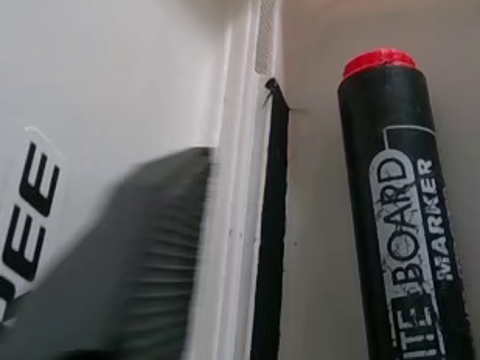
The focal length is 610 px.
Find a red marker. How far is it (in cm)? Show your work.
Location: (412, 222)
Opposite edges: (360, 287), (458, 271)
Size in pixels = √((458 − 360)² + (287 − 271)²) = 99 px
True size ≈ 1.8 cm
Depth = focal length × true size ÷ size in pixels = 610 × 1.8 ÷ 99 = 11.1 cm
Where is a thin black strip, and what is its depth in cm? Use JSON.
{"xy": [269, 269], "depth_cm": 12.3}
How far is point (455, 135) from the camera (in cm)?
13.0
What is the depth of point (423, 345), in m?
0.10
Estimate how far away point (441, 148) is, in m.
0.13
